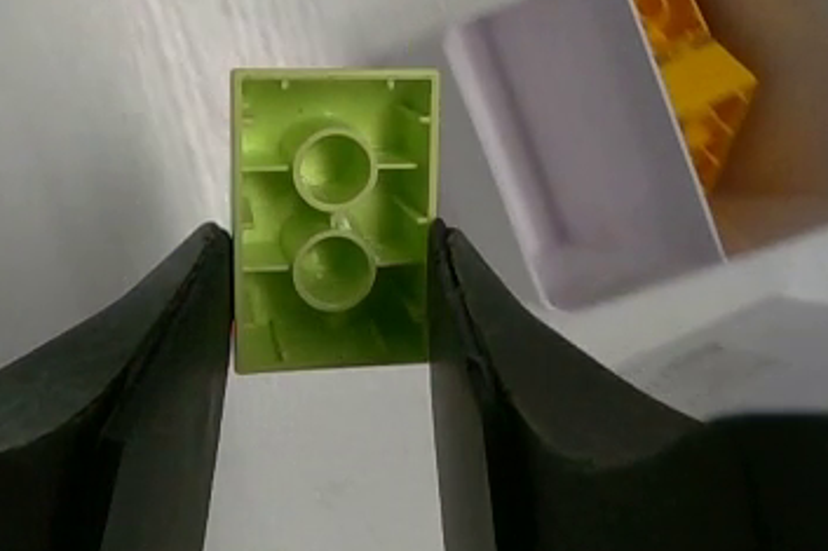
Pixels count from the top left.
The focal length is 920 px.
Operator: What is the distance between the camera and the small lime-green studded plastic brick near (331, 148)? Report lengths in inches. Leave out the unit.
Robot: 5.5
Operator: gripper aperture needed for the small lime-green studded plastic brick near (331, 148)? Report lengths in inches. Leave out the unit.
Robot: 1.2
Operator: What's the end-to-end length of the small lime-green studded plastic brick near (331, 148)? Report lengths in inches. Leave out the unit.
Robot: 1.8
